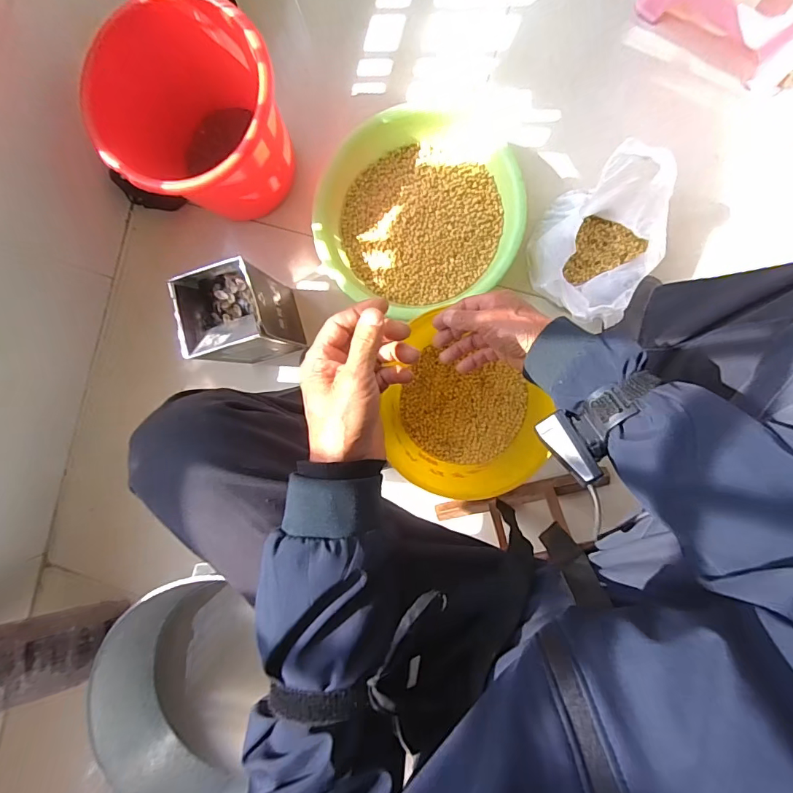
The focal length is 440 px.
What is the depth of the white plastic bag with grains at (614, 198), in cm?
69.0
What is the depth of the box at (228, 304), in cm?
74.6
